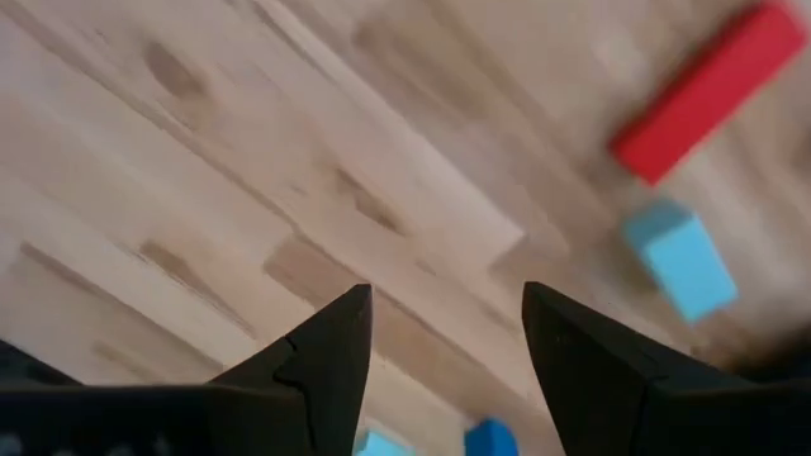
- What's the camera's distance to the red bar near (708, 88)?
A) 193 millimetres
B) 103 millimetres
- A
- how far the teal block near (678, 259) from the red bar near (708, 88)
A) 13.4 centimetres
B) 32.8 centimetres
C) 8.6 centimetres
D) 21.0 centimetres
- C
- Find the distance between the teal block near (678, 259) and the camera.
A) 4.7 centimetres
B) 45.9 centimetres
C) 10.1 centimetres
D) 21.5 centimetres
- D
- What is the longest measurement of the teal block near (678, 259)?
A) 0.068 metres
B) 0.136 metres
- A
